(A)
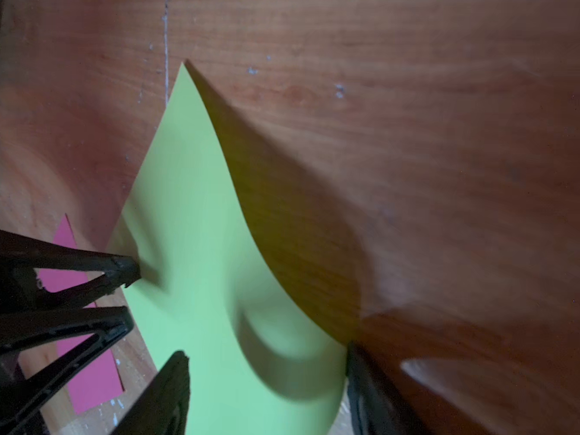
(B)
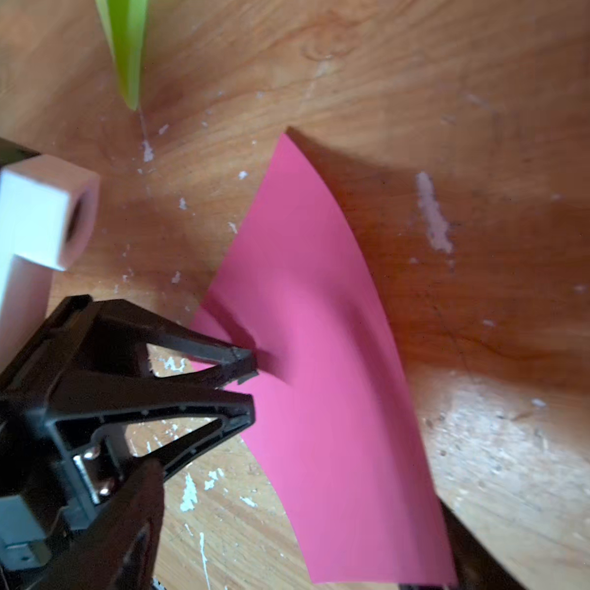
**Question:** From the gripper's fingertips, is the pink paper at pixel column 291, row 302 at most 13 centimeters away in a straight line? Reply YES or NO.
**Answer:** YES

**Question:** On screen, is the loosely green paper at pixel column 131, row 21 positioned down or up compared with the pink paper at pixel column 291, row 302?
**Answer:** up

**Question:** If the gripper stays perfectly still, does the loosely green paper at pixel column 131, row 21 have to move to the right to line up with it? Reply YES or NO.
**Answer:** YES

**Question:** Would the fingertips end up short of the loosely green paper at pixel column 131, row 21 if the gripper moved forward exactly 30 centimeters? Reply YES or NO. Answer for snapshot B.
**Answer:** NO

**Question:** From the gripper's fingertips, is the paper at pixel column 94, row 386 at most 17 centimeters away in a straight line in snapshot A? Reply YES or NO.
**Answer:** NO

